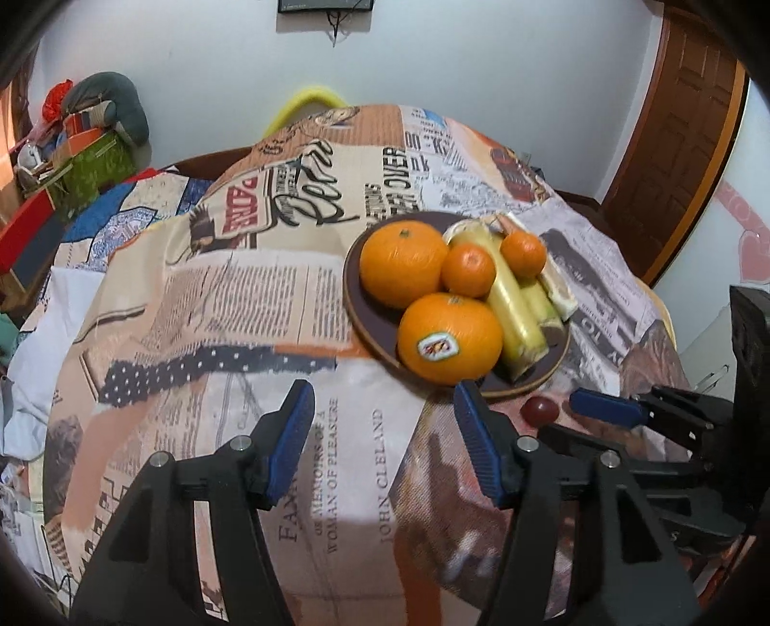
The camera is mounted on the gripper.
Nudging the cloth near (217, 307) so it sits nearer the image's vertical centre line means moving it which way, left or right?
Right

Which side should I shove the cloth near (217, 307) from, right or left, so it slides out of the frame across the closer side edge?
Right

